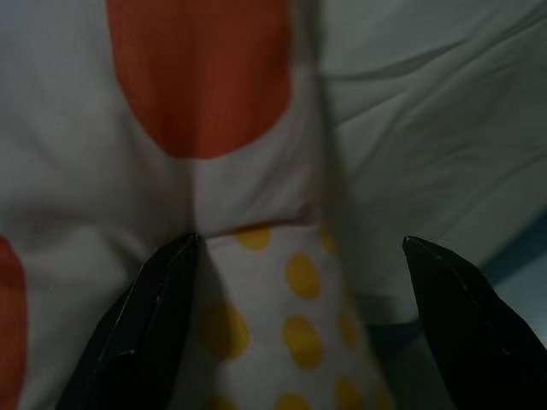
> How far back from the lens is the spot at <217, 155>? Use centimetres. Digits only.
10.4
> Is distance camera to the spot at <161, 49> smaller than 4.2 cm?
No
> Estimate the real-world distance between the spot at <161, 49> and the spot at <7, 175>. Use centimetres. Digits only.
4.8
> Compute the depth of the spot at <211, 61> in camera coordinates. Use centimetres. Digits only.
9.8
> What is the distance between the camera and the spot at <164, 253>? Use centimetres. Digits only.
9.3
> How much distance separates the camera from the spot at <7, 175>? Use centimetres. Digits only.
8.0
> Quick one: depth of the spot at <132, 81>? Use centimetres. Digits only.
8.7
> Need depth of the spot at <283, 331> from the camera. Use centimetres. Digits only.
10.0
